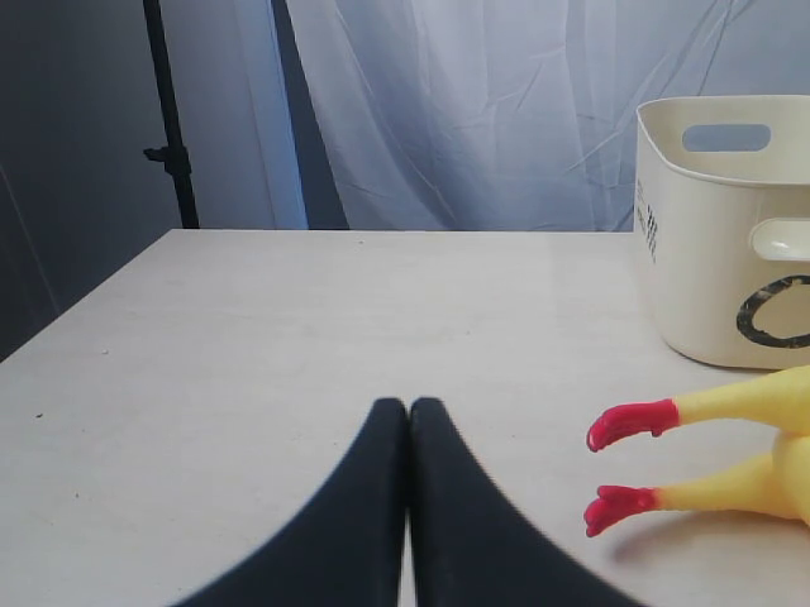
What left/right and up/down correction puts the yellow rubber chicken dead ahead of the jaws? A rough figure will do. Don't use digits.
eighteen centimetres right / fourteen centimetres down
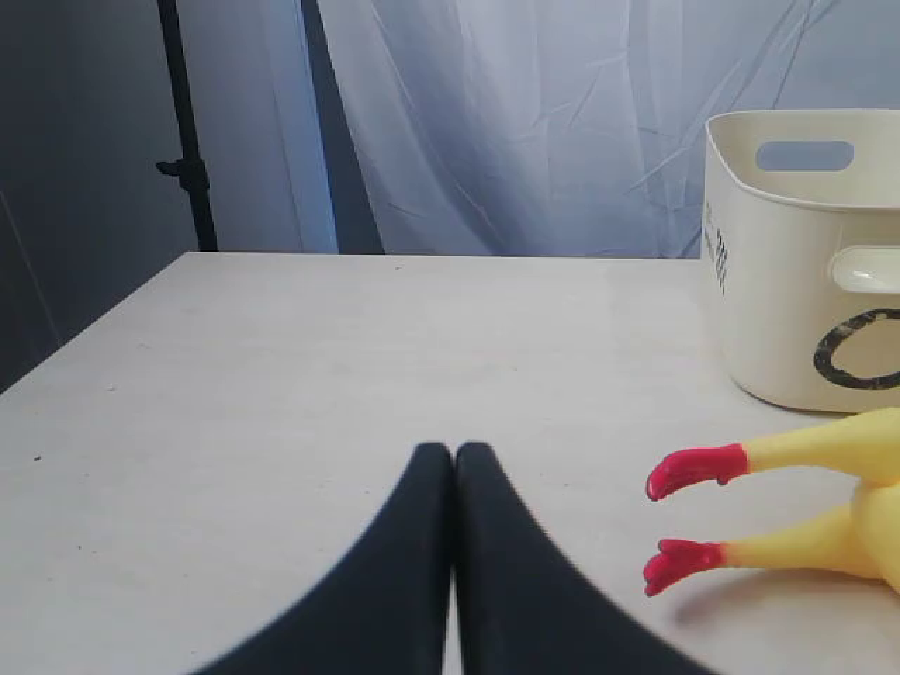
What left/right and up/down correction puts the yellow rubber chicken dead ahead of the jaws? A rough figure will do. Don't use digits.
eighteen centimetres right / fourteen centimetres down
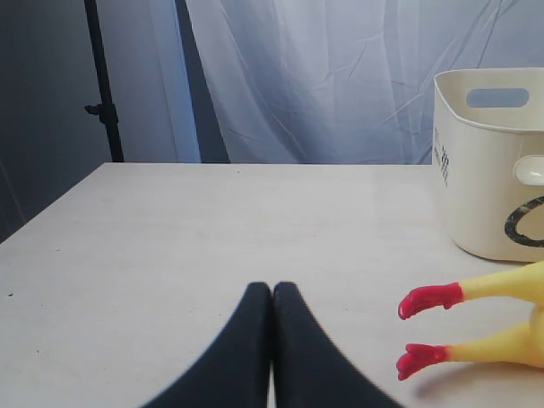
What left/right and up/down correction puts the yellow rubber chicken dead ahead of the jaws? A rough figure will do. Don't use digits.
eighteen centimetres right / fourteen centimetres down
